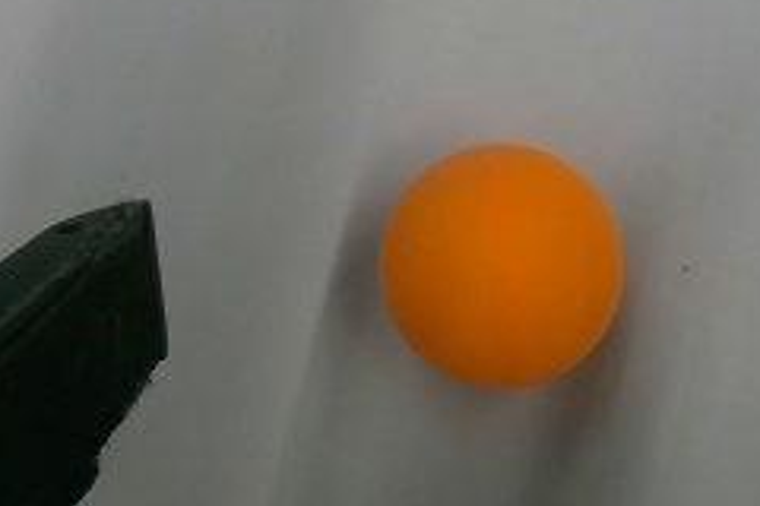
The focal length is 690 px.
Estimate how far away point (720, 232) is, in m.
0.141
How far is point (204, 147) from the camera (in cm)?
15.5
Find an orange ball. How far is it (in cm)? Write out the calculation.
Pixel: (498, 245)
Endpoints: (381, 267), (622, 267)
Span in pixels = 622 - 381 = 241 px
Real span ≈ 4.0 cm
Distance = focal length × real span / span in pixels = 690 × 4.0 / 241 = 11.5 cm
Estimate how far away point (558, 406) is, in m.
0.139
